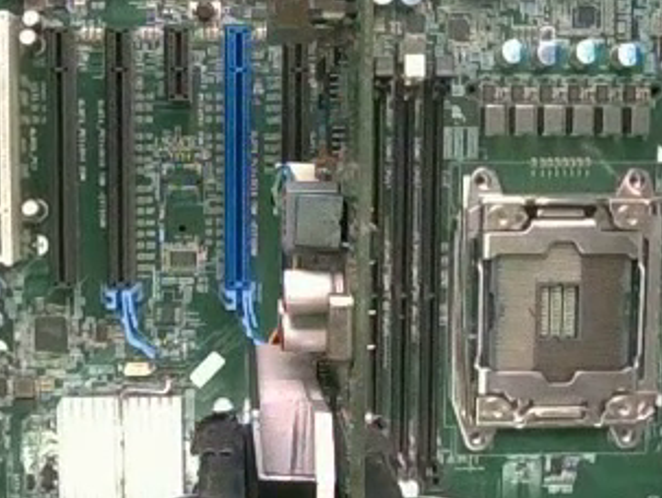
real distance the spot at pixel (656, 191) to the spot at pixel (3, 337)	0.241 meters
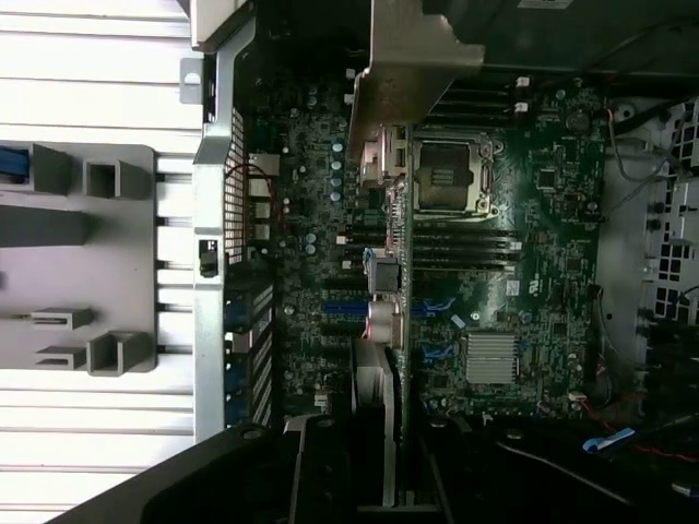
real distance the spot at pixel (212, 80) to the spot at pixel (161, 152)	0.177 meters
